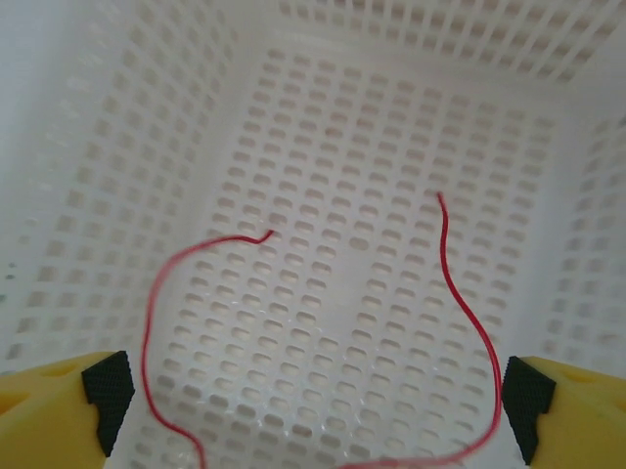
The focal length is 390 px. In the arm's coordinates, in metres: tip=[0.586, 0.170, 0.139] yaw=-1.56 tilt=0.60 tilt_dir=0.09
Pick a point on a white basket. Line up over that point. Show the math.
White basket: pixel (168, 124)
Where the gripper would land: (327, 325)
Gap right in the image ≈ -0.077 m
Gap up in the image ≈ 0.100 m
Image right, in the arm's axes = (cos(yaw), sin(yaw)) = (cos(-1.56), sin(-1.56)) = (0.011, -1.000)
Image up, in the arm's axes = (-sin(yaw), cos(yaw)) = (1.000, 0.011)
Move = gap right × image right + gap up × image up = -0.077 × (0.011, -1.000) + 0.100 × (1.000, 0.011) = (0.099, 0.078) m
Target = tip + move = (0.586, 0.170) + (0.099, 0.078) = (0.685, 0.248) m
Length of the move = √(0.099² + 0.078²) = 0.126 m
Lined up already (within 0.02 m)? 0.126 ≥ 0.02, so no
